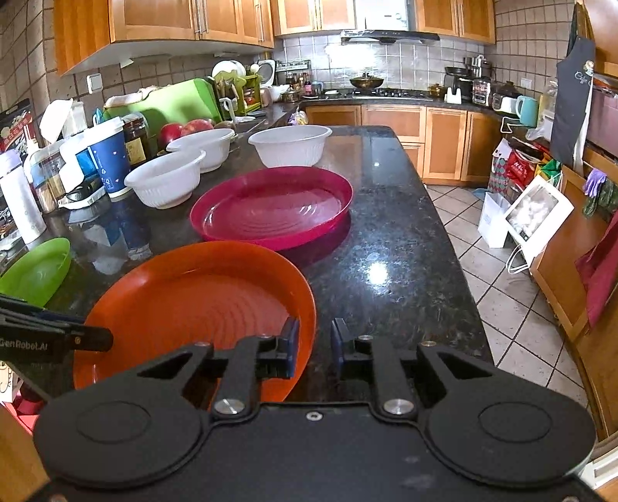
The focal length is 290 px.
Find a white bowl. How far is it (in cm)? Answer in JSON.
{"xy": [292, 145], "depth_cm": 37.6}
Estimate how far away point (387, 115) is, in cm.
231.3
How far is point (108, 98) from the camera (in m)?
0.912
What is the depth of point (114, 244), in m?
0.314
